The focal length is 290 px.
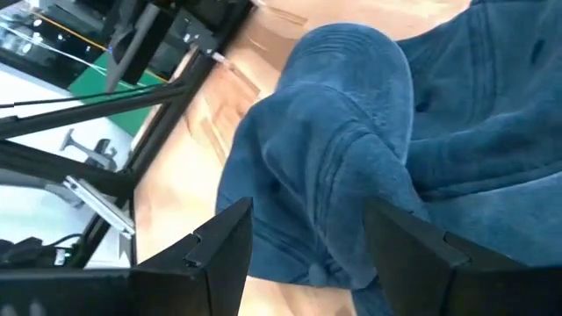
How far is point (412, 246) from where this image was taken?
0.073 m

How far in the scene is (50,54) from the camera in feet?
9.515

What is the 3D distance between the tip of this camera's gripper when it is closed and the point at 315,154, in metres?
0.036

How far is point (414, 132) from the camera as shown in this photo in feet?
0.558

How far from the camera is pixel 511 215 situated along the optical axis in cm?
10.8

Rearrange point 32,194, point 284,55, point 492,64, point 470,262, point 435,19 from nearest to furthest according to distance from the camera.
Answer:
point 470,262
point 492,64
point 435,19
point 284,55
point 32,194

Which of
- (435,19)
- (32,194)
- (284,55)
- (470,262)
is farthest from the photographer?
(32,194)

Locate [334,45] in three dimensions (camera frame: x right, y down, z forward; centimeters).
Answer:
(3.5, -8.3, 20.9)

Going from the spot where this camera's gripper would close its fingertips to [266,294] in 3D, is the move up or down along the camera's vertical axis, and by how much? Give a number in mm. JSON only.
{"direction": "down", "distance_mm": 95}

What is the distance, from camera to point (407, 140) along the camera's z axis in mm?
149

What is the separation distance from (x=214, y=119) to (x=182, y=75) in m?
0.158

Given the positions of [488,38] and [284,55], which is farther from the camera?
[284,55]

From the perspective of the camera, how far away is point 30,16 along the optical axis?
2698 millimetres

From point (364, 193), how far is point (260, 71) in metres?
0.293

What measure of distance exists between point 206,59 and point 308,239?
406 mm

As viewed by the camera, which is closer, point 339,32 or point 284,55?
point 339,32

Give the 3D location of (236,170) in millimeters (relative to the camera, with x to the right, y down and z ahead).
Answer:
(-37, 9, 210)

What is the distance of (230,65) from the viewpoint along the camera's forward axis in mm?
453

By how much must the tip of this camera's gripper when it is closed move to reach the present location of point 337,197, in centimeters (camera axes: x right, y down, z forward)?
(1.3, 0.0, 2.0)

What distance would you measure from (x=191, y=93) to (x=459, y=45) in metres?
0.437

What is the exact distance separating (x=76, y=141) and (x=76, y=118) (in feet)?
8.902

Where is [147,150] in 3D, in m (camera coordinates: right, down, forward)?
(-0.266, -0.015, 0.542)

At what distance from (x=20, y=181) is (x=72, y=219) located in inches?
20.89

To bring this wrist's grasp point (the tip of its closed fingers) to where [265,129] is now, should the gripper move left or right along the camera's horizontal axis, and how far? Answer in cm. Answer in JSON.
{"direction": "left", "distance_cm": 2.4}

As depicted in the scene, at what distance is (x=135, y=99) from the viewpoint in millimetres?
477

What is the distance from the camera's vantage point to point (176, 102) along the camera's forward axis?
513mm

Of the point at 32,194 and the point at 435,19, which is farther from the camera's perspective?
the point at 32,194
